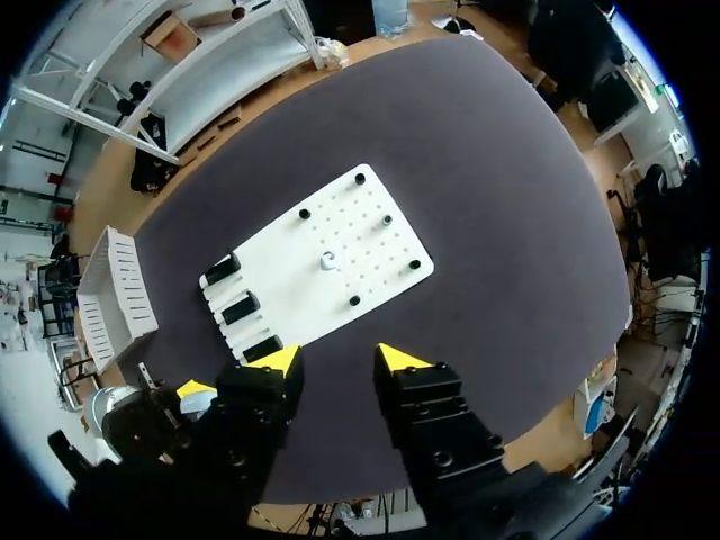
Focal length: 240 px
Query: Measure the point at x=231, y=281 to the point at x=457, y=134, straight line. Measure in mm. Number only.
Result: 377
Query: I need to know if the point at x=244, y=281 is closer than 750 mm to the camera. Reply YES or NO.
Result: YES
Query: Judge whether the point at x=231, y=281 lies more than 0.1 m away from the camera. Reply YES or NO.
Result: YES
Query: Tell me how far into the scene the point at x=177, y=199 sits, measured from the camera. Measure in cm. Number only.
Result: 34.3
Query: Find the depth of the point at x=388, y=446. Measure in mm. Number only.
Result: 268
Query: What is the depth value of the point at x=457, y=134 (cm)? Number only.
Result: 26.9
